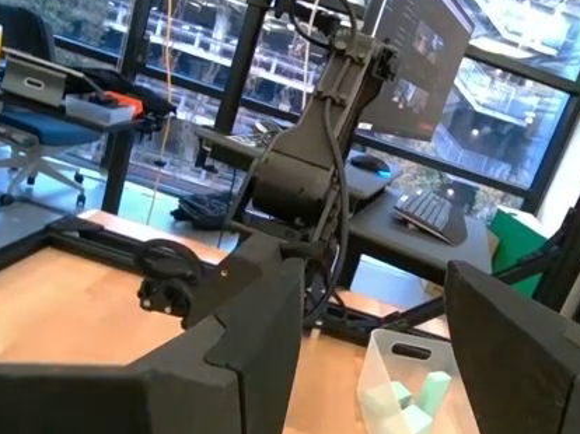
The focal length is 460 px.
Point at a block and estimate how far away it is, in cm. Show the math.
Position in the image: (435, 388)
Edges: (423, 410), (442, 373)
Apparent span = √((442 − 423)² + (410 − 373)²) = 42 px
Actual span ≈ 5.0 cm
Depth = focal length × actual span / apparent span = 460 × 5.0 / 42 = 54.8 cm
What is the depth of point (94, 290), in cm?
60.3
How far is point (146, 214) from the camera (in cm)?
281.8
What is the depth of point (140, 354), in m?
0.52
